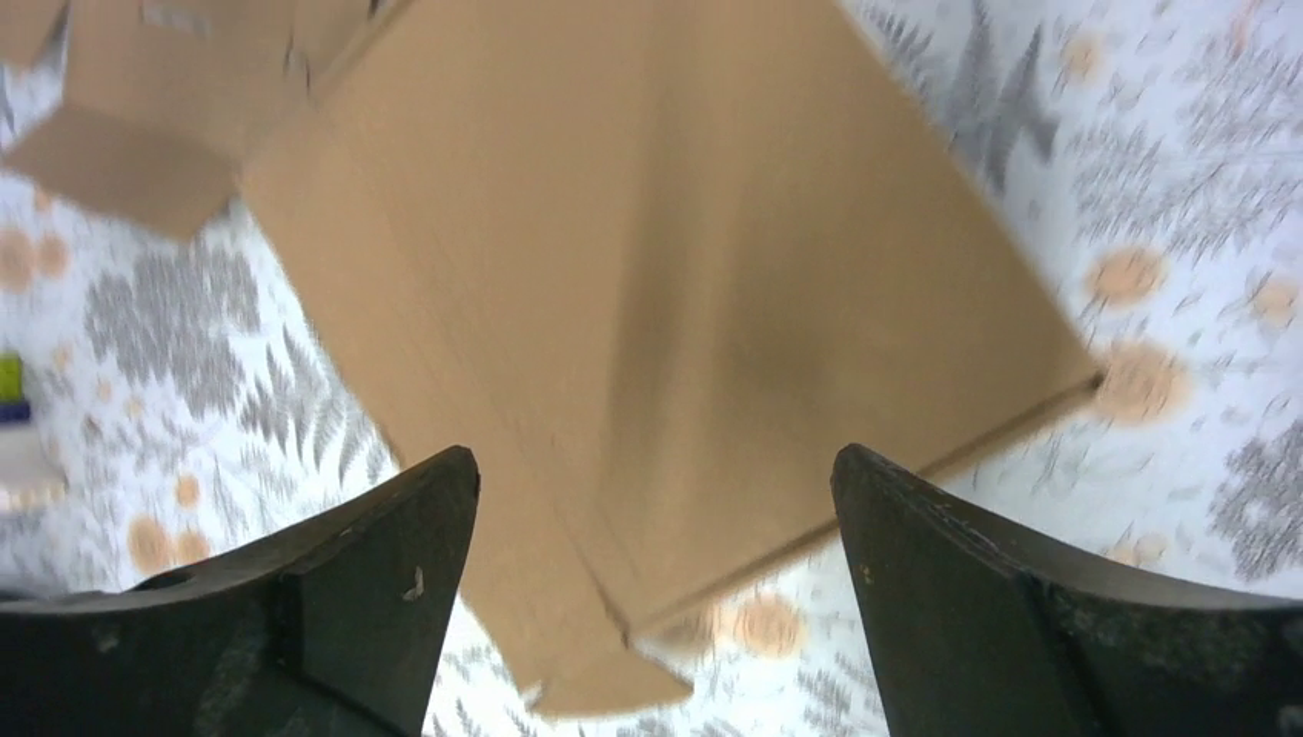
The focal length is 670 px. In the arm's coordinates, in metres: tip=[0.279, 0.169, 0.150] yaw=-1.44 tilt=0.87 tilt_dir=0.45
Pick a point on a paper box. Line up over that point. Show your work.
Paper box: pixel (663, 277)
Going straight down, the gripper lands at: (741, 415)
Error right in the picture: about -0.027 m
Error up in the picture: about 0.047 m
Picture right, in the arm's axes = (cos(yaw), sin(yaw)) = (cos(-1.44), sin(-1.44)) = (0.130, -0.991)
Picture up, in the arm's axes = (-sin(yaw), cos(yaw)) = (0.991, 0.130)
Move = error right * picture right + error up * picture up = -0.027 * (0.130, -0.991) + 0.047 * (0.991, 0.130) = (0.043, 0.033) m
Target = tip + move = (0.279, 0.169) + (0.043, 0.033) = (0.322, 0.202) m
Length of the move = sqrt(0.043^2 + 0.033^2) = 0.054 m
Lined up before the move (within 0.02 m)? 0.054 >= 0.02, so no
